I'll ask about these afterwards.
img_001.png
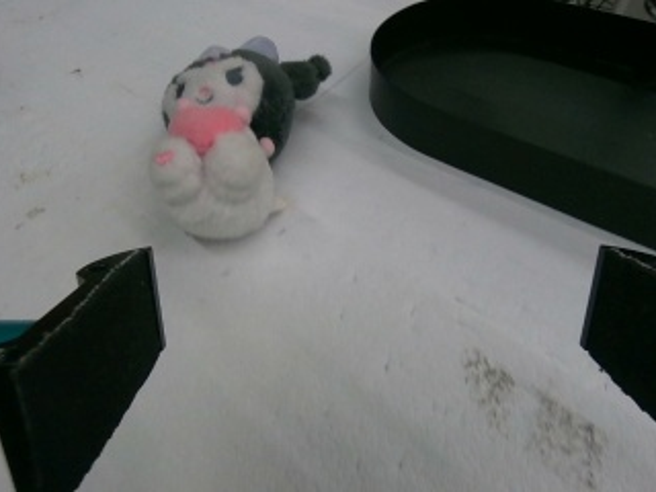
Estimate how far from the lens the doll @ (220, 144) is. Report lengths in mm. It's 174 millimeters away.
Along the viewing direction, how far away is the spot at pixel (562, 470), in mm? About 142 millimeters from the camera.
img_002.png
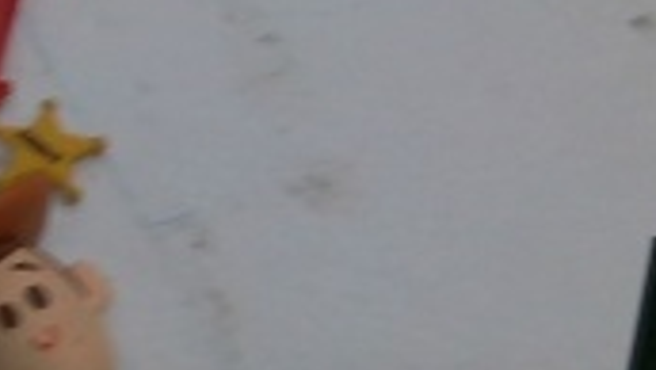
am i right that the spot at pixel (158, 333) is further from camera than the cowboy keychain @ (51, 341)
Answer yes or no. Yes
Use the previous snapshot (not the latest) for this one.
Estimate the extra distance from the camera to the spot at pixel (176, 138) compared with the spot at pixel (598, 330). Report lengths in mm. 85 millimeters.
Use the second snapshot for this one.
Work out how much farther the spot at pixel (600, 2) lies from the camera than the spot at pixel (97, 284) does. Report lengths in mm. It's 120 millimeters deeper.
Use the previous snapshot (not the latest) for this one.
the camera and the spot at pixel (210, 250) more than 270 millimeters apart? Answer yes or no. No
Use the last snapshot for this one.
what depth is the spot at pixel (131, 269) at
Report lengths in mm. Roughly 178 millimeters from the viewpoint.
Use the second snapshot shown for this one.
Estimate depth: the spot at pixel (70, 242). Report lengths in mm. Around 180 millimeters.
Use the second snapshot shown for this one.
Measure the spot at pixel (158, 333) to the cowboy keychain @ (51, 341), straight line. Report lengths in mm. Just about 33 millimeters.
